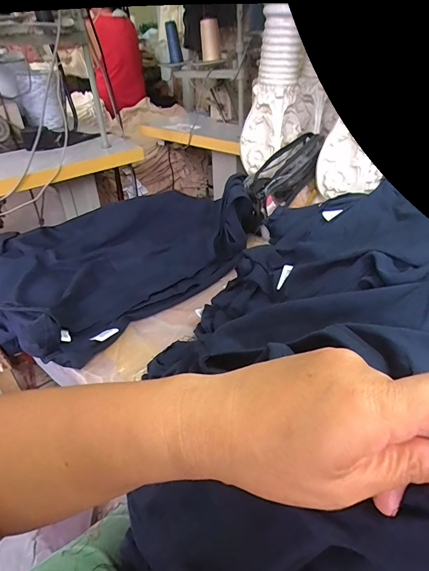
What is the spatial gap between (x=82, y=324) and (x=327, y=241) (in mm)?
382

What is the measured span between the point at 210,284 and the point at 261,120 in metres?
0.400

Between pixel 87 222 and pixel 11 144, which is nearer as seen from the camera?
pixel 87 222

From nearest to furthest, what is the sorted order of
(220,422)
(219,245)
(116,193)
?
(220,422) → (219,245) → (116,193)

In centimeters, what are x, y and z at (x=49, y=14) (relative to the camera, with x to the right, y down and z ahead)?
(-36.0, -59.3, 74.5)

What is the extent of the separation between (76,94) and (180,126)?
1.371 m

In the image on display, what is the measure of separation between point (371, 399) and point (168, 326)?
453mm

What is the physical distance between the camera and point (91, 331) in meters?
0.528

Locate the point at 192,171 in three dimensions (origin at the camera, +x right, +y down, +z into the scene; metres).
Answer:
(-0.106, -0.552, 1.641)

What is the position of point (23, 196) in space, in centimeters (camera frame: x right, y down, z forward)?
(-49.2, -23.0, 87.5)

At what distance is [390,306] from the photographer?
256mm

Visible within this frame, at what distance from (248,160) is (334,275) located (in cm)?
56.7

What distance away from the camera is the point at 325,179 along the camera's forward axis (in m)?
0.705

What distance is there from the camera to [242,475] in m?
0.144

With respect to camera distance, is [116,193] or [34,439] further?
[116,193]

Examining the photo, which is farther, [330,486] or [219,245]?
[219,245]

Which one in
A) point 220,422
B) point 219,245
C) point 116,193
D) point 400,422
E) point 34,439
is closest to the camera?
point 400,422

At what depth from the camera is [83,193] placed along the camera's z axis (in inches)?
42.82

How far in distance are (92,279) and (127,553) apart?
431 mm

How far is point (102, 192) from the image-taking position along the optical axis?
1.300 metres

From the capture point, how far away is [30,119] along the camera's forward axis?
114.4cm

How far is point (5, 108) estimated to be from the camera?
36.90 inches

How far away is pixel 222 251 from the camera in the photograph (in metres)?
0.681
